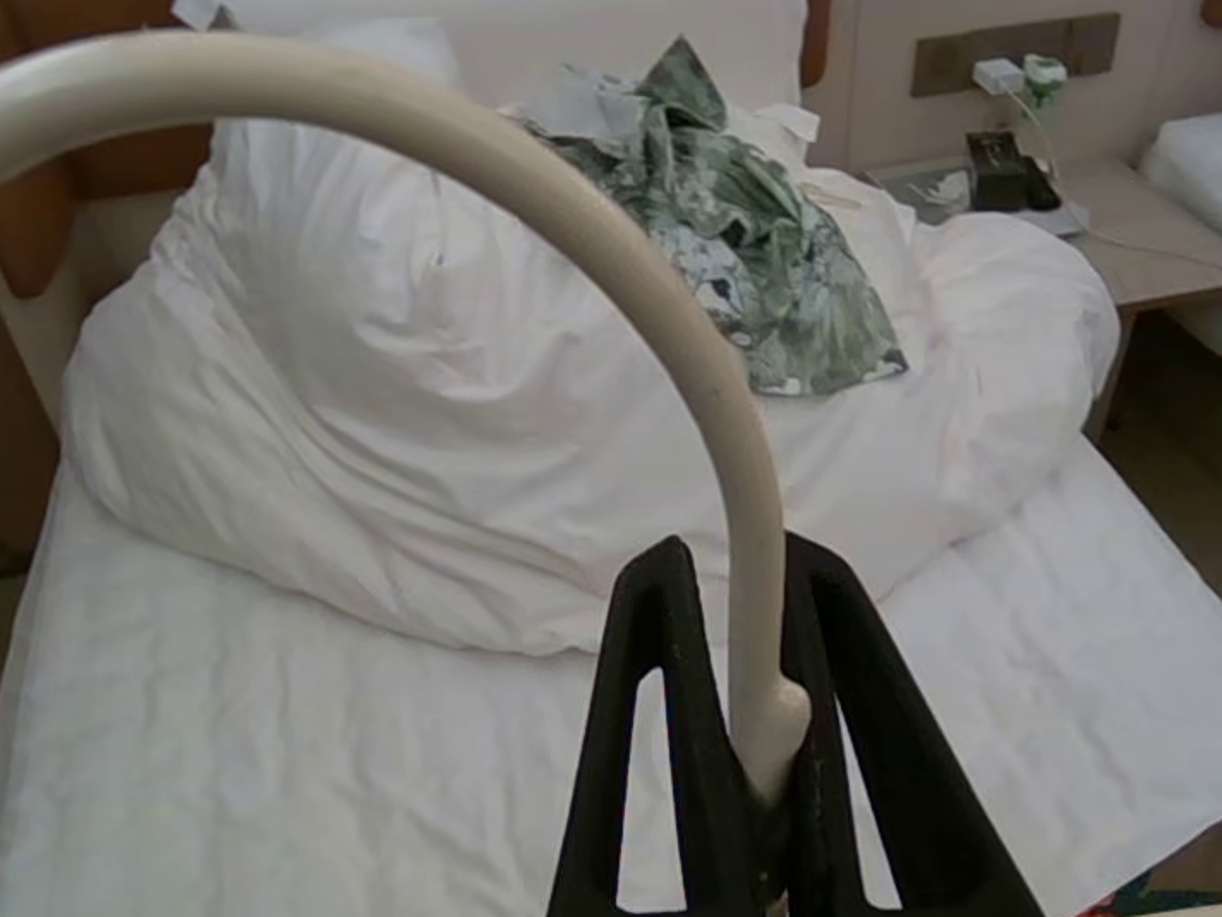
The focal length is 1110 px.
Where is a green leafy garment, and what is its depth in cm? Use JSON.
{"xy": [737, 232], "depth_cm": 96.8}
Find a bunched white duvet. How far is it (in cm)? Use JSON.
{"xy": [359, 423], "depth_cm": 103.0}
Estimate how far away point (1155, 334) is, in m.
2.149
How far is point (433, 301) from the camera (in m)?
0.919
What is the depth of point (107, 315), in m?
1.197
